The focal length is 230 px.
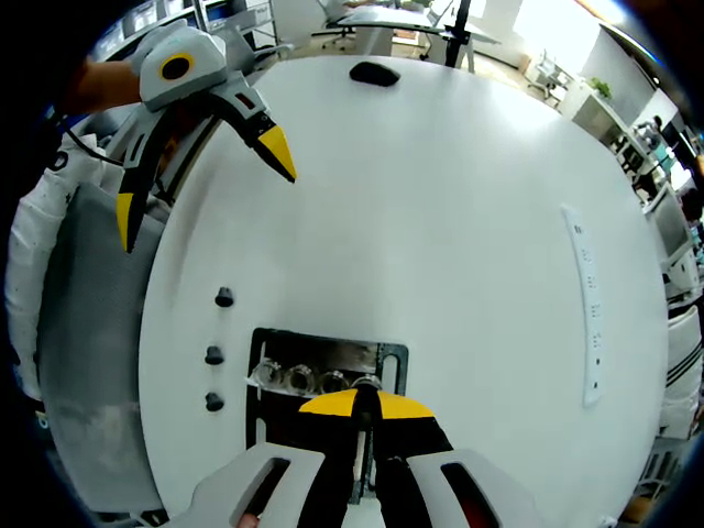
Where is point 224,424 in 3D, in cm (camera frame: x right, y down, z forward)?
(-13.4, 13.9, 16.5)

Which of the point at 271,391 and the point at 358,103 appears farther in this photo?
the point at 358,103

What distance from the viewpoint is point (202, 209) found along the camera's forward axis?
0.23 m

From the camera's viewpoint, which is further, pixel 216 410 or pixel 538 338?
pixel 538 338

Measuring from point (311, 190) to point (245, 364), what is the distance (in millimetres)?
189

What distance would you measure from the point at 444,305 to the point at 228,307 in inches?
8.09

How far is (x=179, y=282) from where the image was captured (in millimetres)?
203

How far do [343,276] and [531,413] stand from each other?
0.25 metres

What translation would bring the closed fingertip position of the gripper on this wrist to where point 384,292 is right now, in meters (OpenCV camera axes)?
(0.015, -0.051, 0.082)

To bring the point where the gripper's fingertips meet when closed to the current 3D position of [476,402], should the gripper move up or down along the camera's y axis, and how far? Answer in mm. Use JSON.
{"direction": "down", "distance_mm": 53}

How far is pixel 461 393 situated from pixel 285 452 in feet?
0.59

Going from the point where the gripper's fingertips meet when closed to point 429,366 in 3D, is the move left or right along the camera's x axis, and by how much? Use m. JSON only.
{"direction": "right", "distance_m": 0.054}

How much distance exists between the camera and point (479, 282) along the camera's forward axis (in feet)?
0.70

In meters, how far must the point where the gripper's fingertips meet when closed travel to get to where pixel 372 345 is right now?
0.03

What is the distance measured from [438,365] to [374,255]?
11.6cm

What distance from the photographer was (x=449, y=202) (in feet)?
0.78

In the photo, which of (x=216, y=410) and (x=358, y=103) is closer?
(x=216, y=410)

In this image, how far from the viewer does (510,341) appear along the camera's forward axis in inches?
7.72

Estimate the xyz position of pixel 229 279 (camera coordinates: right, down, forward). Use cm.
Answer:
(-13.3, -0.1, 20.6)

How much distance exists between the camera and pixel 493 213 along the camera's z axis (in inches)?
9.31

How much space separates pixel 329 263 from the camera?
8.39 inches

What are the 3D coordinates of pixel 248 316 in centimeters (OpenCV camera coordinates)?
(-10.7, 3.3, 19.7)

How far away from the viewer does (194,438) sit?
0.16m

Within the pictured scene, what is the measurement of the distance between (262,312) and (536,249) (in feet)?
1.02

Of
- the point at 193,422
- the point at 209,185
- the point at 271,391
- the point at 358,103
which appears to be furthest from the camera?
the point at 358,103

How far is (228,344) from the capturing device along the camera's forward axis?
0.617 ft

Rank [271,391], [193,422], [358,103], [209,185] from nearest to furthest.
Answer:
[271,391] < [193,422] < [209,185] < [358,103]
